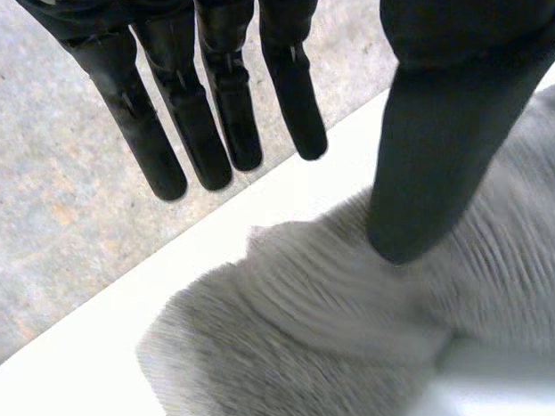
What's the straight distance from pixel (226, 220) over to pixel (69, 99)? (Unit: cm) 33.4
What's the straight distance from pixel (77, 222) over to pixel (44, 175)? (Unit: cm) 9.2
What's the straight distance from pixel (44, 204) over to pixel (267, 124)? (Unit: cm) 43.8
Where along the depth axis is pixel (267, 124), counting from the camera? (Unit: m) 0.739
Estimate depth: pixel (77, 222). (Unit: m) 0.617
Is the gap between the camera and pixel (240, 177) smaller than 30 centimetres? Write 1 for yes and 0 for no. 0
